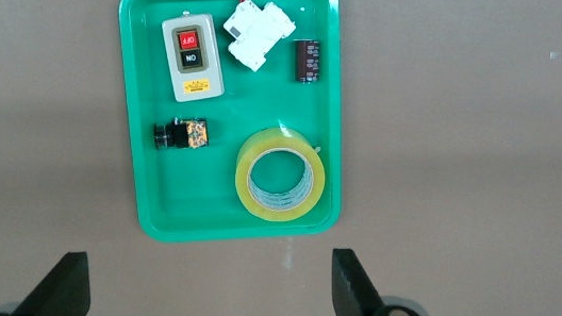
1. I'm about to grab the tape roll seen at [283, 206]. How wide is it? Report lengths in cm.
10.9 centimeters
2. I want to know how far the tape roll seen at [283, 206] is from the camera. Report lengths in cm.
52.0 centimeters
